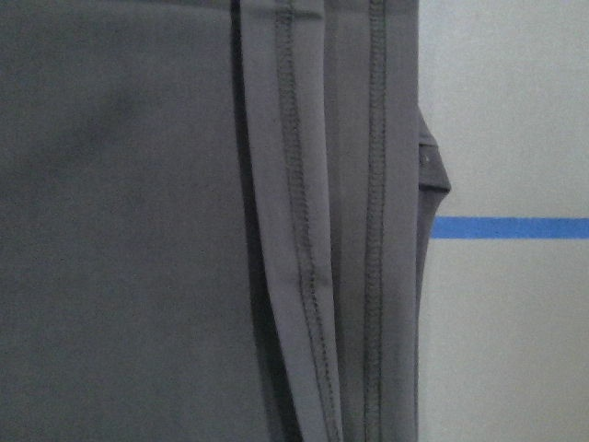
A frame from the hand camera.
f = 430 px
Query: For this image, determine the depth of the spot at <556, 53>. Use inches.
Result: The depth is 8.1 in.
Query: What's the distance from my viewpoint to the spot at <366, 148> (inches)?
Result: 7.1 in.
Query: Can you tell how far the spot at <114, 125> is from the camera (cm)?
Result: 16.6 cm.
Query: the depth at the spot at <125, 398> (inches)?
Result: Close to 6.3 in.
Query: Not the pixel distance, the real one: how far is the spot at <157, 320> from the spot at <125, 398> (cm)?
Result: Straight line: 3.1 cm.
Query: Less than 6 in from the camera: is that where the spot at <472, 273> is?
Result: No
